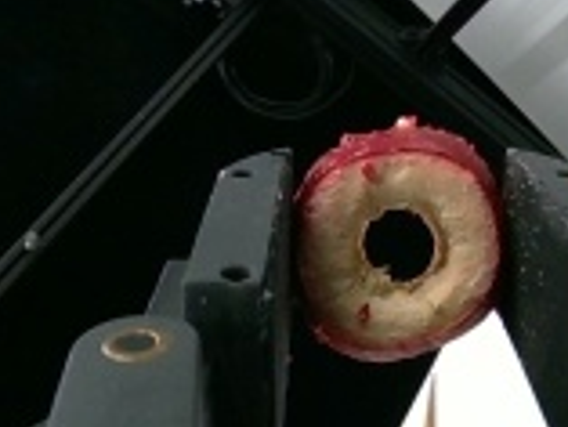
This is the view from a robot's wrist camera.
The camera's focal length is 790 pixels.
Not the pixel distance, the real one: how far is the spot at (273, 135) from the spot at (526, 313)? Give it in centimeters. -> The distance from the spot at (273, 135) to the spot at (526, 313) is 139 cm.
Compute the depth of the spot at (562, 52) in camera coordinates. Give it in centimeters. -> Along the camera's viewing axis, the spot at (562, 52) is 162 cm out.
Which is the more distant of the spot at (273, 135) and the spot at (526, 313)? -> Between the spot at (526, 313) and the spot at (273, 135), the one that lies farther from the camera is the spot at (273, 135).
